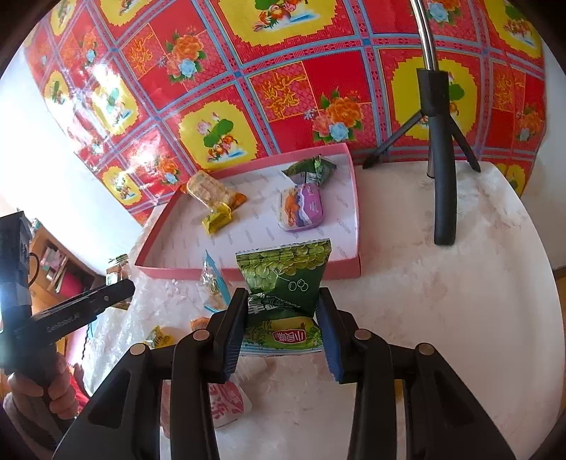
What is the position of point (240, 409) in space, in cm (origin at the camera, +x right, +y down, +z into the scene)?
(-3.0, 11.8, 11.2)

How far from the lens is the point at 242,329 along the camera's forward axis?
0.093 m

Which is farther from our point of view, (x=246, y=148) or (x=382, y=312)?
(x=246, y=148)

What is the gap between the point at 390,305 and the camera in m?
0.150

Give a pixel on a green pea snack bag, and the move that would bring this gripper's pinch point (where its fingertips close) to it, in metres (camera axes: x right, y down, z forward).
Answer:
(283, 280), offset (-0.001, -0.016, -0.026)

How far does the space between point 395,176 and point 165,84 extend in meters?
0.324

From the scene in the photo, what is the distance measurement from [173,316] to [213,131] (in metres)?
0.245

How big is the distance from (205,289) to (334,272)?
0.108m

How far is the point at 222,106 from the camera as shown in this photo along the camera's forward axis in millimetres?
236

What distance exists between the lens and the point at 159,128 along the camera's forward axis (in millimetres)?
268

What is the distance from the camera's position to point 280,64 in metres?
0.184

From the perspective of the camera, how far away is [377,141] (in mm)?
238

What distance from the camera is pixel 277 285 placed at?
0.104m

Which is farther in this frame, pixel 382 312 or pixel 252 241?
pixel 252 241

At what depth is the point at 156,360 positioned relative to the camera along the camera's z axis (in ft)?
0.203

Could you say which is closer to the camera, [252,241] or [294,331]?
[294,331]

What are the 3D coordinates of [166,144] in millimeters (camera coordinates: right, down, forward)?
(-191, -148, 294)

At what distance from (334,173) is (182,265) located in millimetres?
229
